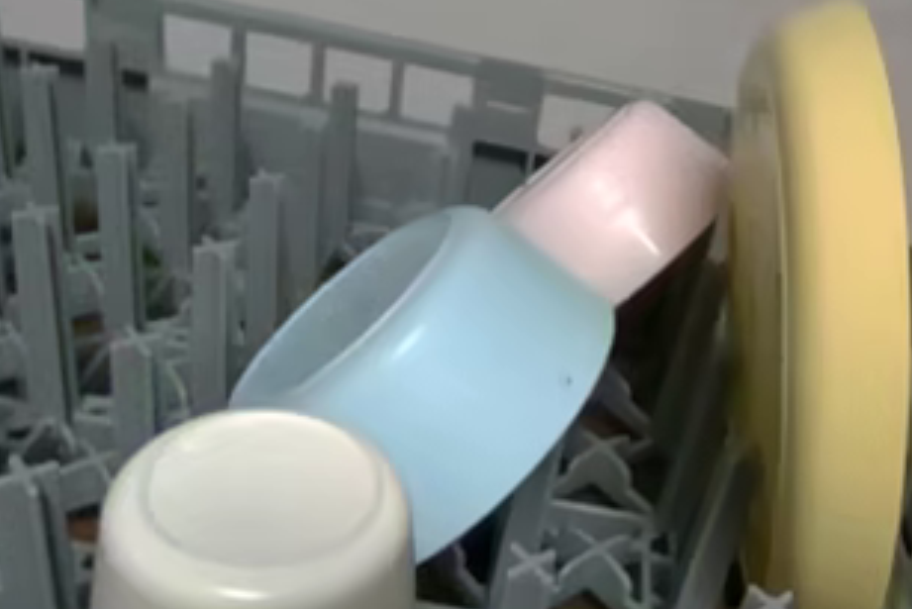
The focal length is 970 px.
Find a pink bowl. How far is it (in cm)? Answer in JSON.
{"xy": [622, 200], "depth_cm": 34.0}
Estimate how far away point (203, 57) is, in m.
0.481
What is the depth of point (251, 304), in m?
0.364
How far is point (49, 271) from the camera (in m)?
0.297
